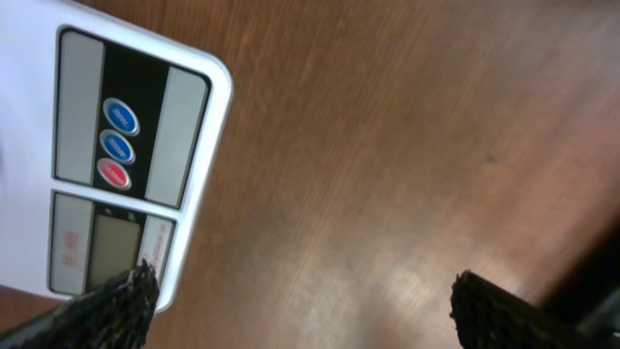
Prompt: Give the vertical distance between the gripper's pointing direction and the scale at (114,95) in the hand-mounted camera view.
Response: 46 mm up.

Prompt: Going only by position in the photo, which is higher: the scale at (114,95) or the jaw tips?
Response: The scale at (114,95).

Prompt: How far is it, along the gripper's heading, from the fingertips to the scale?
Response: 56 mm.

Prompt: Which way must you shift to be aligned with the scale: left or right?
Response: Left.

